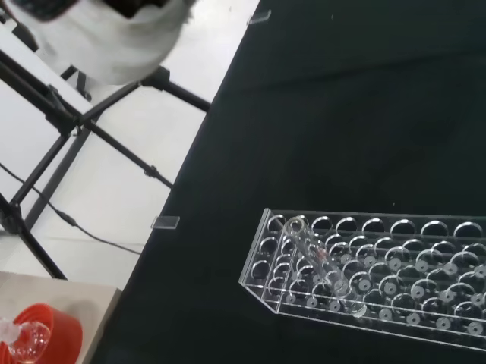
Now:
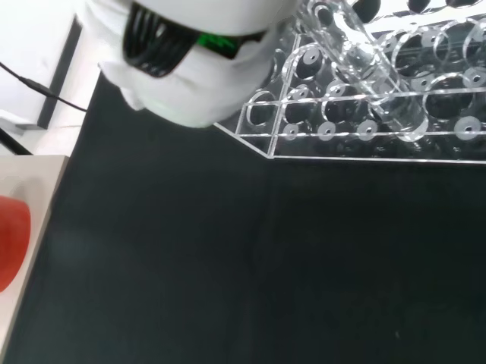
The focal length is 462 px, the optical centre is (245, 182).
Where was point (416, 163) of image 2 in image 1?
[359, 329]
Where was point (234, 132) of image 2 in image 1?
[260, 298]
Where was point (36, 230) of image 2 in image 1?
[87, 345]
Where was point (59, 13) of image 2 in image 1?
hidden
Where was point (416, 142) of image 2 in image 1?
[359, 318]
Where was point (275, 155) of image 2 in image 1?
[279, 311]
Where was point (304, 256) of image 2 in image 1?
out of view
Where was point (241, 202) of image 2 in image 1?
[256, 340]
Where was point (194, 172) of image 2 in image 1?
[223, 315]
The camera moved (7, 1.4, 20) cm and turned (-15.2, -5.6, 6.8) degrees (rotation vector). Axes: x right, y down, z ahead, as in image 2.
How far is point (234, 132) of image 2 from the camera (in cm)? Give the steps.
Match in image 1: (260, 298)
Lens distortion: small
Corrected for the turn = (260, 298) rotated by (15.2, 5.6, -6.8) degrees = (311, 169)
Shift in x = 311 − 234 = 77 px
Pixels from centre = 311 − 245 = 66 px
Depth = (focal length × move right − pixels from centre × move ahead) ÷ shift = (462 × 7 − 66 × 20) ÷ 77 = (3234 − 1320) ÷ 77 = 1914 ÷ 77 = 24.9 cm
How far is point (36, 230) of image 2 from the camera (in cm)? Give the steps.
Match in image 1: (87, 345)
Lens distortion: small
Corrected for the turn = (87, 345) rotated by (15.2, 5.6, -6.8) degrees = (155, 227)
Shift in x = 155 − 36 = 119 px
Pixels from centre = 155 − 245 = -90 px
Depth = (focal length × move right − pixels from centre × move ahead) ÷ shift = (462 × 7 − (-90) × 20) ÷ 119 = (3234 − (-1800)) ÷ 119 = 5034 ÷ 119 = 42.3 cm
